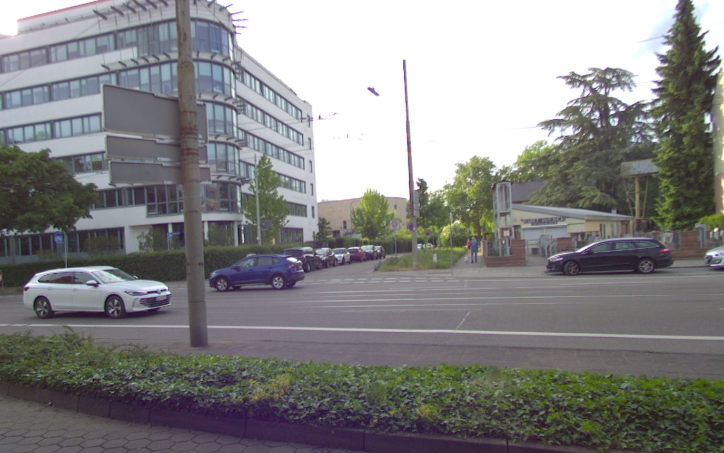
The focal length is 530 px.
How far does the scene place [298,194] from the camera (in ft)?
221

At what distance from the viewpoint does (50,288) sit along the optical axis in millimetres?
14929

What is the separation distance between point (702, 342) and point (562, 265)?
16.1 metres

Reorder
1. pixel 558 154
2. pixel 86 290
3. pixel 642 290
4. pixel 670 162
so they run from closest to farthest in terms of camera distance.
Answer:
pixel 86 290 < pixel 642 290 < pixel 670 162 < pixel 558 154

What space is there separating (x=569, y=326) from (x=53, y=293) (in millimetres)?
13910

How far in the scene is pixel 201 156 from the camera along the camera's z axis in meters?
9.63

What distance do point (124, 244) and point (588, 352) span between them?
131 ft

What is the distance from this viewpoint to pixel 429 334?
401 inches

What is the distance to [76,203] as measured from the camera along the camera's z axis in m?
30.9

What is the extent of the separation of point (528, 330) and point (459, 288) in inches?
353

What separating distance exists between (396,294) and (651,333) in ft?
31.1

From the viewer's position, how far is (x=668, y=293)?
1481 cm

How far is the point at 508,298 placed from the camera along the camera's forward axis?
15287mm

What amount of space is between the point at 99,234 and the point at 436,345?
144ft

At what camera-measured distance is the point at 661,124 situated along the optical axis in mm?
43052

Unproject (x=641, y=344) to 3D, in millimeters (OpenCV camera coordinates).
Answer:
(4373, 1828, 8774)

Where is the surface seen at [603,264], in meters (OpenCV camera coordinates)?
(10.30, 1.62, 23.98)

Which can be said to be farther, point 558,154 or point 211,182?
point 558,154

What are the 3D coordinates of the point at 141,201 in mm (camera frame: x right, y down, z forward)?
(-17948, -1963, 41095)

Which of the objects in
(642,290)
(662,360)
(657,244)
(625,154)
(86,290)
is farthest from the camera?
(625,154)

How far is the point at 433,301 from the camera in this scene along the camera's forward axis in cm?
1533

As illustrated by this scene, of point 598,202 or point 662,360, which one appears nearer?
point 662,360

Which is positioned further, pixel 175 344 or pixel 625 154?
pixel 625 154
